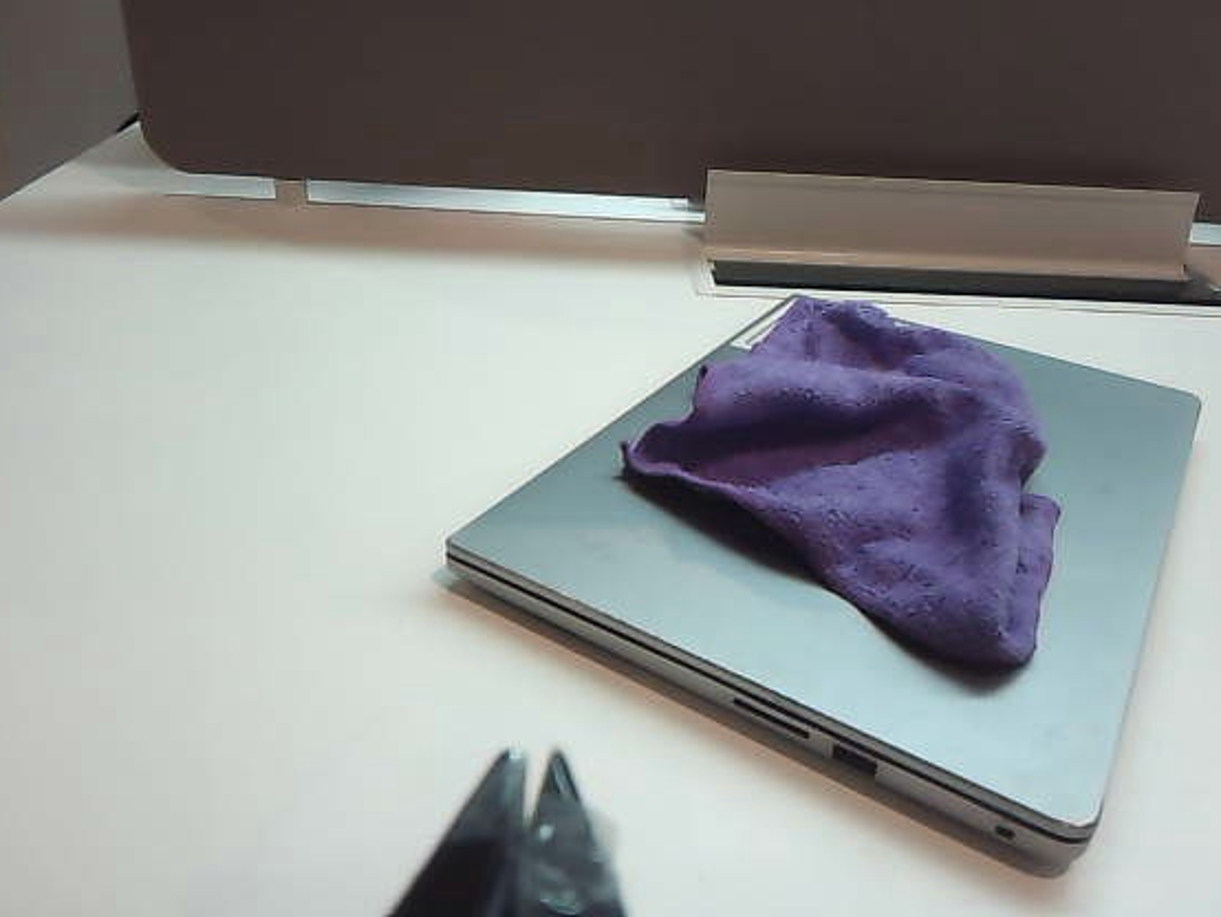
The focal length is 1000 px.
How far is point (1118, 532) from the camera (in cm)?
40.4
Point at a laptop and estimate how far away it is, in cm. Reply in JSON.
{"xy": [633, 545], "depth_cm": 37.4}
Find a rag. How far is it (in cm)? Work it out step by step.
Location: (876, 466)
Endpoints: (721, 361), (1053, 558)
Apparent size = √((1053 − 721)² + (558 − 361)²) = 386 px
True size ≈ 14.7 cm
Depth = focal length × true size / apparent size = 1000 × 14.7 / 386 = 38.1 cm
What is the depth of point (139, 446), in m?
0.46
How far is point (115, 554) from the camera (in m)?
0.39
